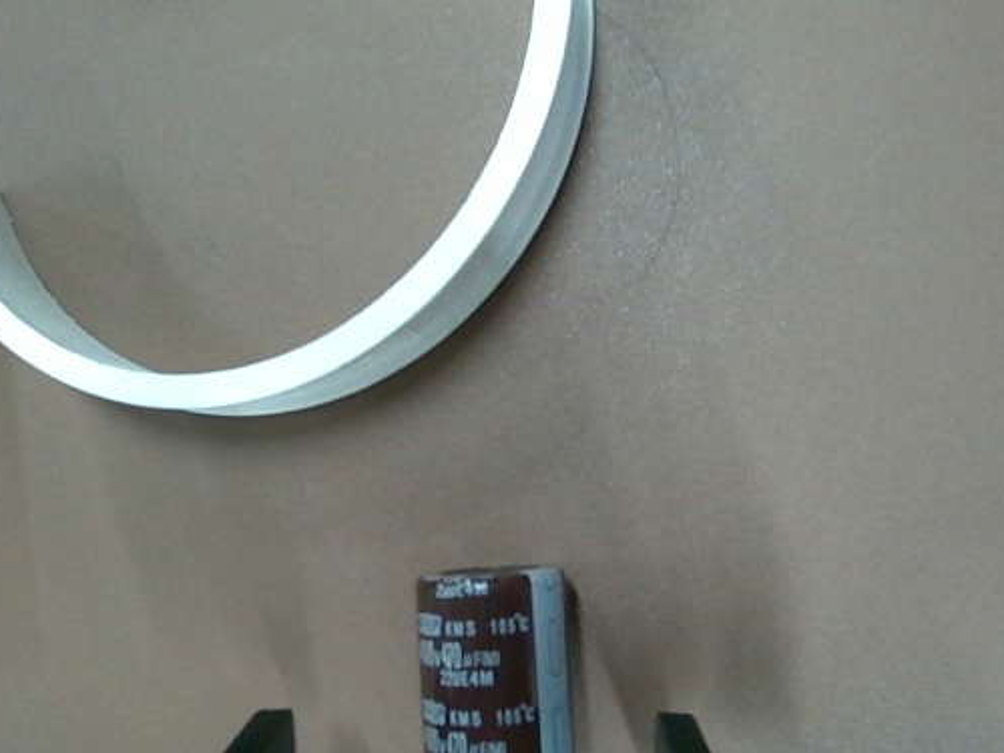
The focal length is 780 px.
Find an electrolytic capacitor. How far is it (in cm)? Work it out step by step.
Position in the image: (492, 691)
Endpoints: (422, 700), (572, 697)
Span in pixels = √((572 - 422)² + (700 - 697)²) = 150 px
Actual span ≈ 2.8 cm
Depth = focal length × actual span / span in pixels = 780 × 2.8 / 150 = 14.6 cm
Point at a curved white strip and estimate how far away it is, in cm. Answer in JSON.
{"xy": [378, 326], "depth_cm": 14.7}
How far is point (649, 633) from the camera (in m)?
0.162
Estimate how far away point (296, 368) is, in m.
0.151
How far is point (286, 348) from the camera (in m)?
0.180
